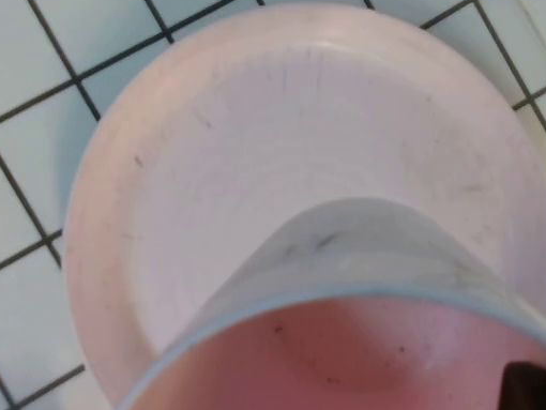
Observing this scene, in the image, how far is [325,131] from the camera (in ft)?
0.97

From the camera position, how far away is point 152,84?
0.930 ft

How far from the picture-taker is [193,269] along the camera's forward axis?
0.28 m

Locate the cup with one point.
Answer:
(311, 374)

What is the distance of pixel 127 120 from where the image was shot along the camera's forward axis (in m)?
0.28

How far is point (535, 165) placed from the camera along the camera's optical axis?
0.30 m

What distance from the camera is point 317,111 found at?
0.30 meters

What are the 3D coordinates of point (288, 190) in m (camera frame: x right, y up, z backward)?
(0.007, 0.007, -0.292)

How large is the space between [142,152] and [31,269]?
0.07m

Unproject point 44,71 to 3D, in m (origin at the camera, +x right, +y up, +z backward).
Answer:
(-0.099, 0.058, -0.288)

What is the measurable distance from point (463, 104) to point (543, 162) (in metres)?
0.05

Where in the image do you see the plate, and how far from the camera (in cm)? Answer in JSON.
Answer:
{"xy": [226, 149], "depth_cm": 29.3}

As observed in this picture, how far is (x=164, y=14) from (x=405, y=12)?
0.11 metres

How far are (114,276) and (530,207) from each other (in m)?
0.19

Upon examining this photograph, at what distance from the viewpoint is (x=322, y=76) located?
0.30 m

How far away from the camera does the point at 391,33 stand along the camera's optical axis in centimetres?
29.5
